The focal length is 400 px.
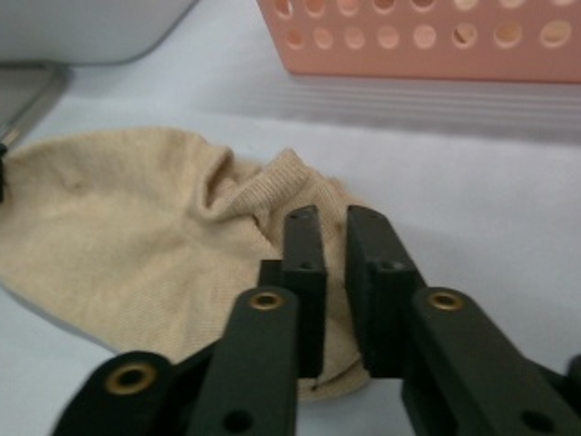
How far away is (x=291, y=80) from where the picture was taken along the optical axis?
0.203 metres

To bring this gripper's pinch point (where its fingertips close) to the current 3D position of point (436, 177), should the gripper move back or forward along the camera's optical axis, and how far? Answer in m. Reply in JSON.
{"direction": "forward", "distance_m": 0.030}

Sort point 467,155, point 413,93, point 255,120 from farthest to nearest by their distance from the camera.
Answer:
1. point 255,120
2. point 413,93
3. point 467,155

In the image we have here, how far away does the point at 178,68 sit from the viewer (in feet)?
0.804

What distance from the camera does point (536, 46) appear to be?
0.139 metres

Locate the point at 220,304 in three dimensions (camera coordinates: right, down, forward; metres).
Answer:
(-0.020, 0.025, 0.116)

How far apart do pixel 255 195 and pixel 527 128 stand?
10.3cm

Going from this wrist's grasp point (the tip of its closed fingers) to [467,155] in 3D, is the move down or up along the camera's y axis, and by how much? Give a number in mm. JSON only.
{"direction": "up", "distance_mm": 30}

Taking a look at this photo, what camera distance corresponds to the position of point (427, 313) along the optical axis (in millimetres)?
66

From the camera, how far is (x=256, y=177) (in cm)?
13.2

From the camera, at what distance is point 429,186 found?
0.461 ft

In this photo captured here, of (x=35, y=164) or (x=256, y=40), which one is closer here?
(x=35, y=164)

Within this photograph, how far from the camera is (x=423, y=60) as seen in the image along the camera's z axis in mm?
163

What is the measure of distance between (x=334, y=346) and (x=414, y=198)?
0.068 metres

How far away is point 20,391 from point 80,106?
177 millimetres

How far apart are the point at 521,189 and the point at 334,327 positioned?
0.082 metres

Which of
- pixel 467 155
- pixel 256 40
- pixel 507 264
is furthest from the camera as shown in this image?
pixel 256 40

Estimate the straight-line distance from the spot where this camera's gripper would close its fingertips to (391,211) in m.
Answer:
0.037

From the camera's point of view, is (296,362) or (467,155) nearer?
(296,362)

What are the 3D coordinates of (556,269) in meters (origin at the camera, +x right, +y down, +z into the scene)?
(0.077, 0.015, 0.111)

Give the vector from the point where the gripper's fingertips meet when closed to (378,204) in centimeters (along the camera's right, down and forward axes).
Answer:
(2.0, -1.1, 3.1)

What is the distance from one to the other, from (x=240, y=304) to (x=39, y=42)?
300mm

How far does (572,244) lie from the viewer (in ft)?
0.374

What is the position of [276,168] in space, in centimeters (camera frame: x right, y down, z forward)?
(-0.4, -1.6, 13.0)

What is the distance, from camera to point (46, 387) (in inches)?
5.46

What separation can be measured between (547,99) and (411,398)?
13.4cm

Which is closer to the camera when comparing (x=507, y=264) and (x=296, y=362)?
(x=296, y=362)
